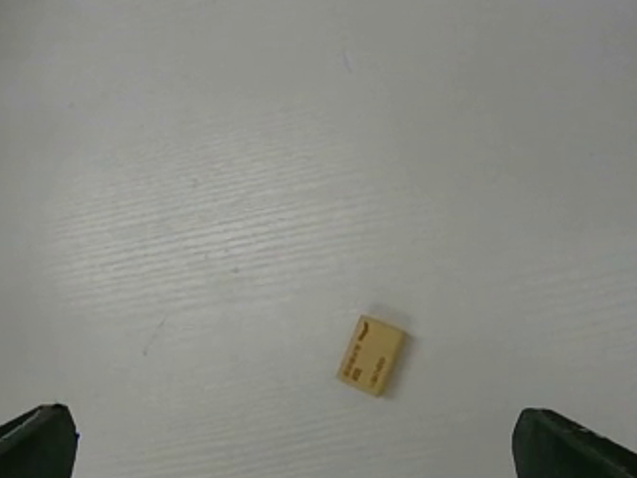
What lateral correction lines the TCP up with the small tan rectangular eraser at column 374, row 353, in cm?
3.8 centimetres to the right.
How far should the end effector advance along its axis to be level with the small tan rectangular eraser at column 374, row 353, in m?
0.129 metres.
